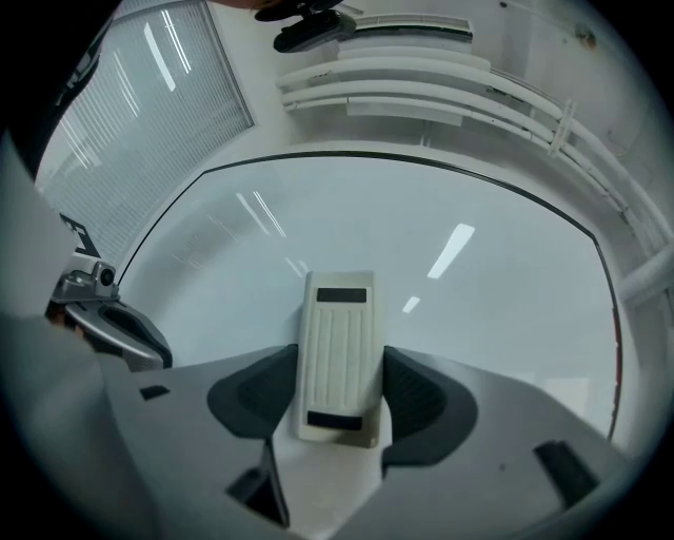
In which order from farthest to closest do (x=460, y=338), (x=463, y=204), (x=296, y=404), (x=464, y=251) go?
(x=463, y=204)
(x=464, y=251)
(x=460, y=338)
(x=296, y=404)

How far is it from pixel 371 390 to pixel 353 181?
245 mm

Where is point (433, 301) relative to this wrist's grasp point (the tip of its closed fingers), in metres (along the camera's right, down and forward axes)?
(0.087, -0.025, 0.014)

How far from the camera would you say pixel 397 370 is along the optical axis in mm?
73

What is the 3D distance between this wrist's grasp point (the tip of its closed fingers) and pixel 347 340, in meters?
0.026

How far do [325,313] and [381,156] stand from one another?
28.9 cm

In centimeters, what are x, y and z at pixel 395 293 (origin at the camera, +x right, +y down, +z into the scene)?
(4.9, 2.2, 13.0)

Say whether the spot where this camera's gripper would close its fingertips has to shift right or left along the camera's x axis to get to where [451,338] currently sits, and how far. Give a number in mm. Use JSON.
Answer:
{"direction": "right", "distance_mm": 96}

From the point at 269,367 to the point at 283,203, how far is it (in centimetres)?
22.0

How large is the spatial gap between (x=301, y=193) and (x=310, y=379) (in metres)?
0.234

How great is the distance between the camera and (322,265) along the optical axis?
15.6 cm

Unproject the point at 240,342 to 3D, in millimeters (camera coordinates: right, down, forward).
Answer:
(-92, 70, 129)

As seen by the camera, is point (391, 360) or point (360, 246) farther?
point (360, 246)

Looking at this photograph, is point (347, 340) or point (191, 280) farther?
point (191, 280)

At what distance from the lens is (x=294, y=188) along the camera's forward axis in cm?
23.9

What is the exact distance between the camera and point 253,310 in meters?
0.143

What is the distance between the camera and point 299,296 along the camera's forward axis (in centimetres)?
14.3

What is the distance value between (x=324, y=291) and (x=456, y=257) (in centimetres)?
13.3

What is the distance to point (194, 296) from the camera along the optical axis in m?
0.165

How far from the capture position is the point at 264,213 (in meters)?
0.218

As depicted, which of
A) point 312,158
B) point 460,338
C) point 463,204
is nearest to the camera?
point 460,338

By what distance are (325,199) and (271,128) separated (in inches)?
53.17

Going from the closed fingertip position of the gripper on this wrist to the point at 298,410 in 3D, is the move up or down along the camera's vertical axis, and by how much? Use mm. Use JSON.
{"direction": "down", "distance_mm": 32}

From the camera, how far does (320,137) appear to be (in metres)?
1.168

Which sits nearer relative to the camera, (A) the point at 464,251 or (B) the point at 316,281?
(B) the point at 316,281

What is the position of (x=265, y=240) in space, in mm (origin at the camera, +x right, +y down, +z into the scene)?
(-90, -34, 188)

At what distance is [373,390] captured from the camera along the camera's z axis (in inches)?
3.01
